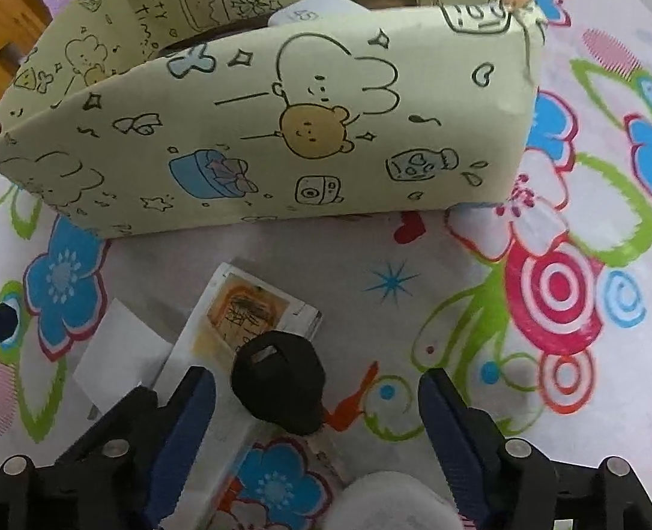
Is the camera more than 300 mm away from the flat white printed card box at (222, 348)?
no

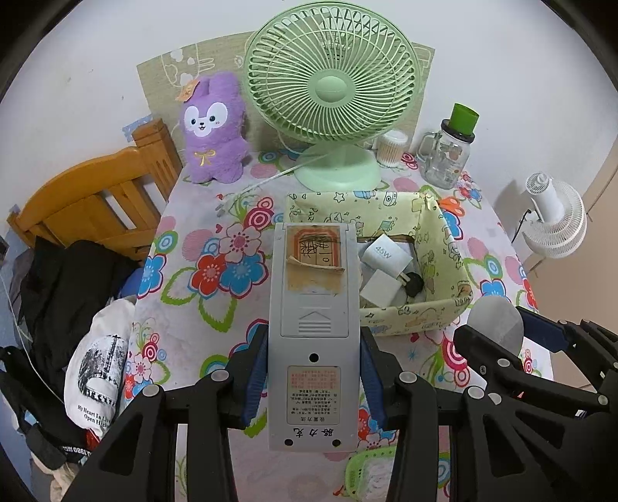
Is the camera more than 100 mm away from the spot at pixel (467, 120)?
yes

